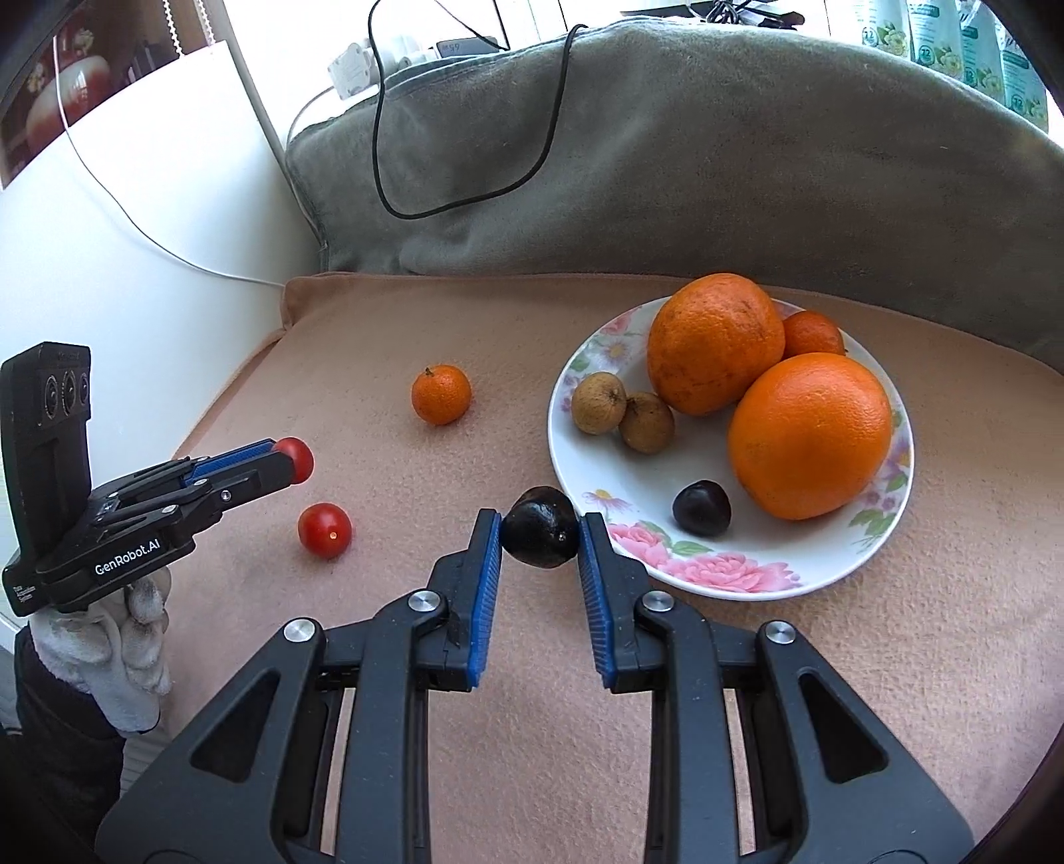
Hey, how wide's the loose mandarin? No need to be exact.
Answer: It's about 0.04 m across.
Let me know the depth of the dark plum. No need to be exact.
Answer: That's 0.11 m.
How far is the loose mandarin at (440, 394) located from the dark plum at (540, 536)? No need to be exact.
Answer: About 0.14 m apart.
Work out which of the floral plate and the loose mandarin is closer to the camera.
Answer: Going with the floral plate.
